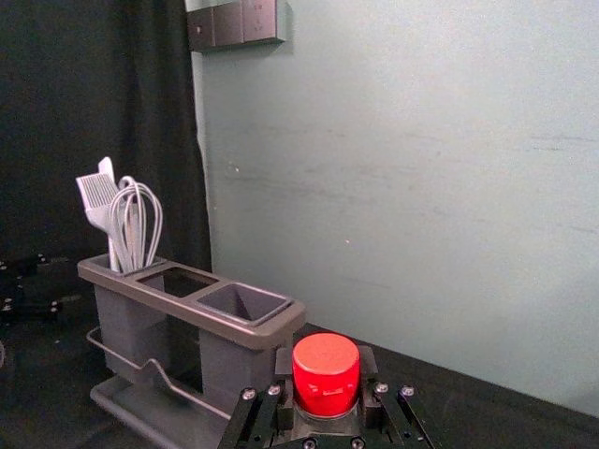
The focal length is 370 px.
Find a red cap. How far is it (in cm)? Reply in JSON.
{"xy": [335, 373], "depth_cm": 12.9}
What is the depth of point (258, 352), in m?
0.261
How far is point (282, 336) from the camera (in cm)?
25.5
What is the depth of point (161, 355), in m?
0.381
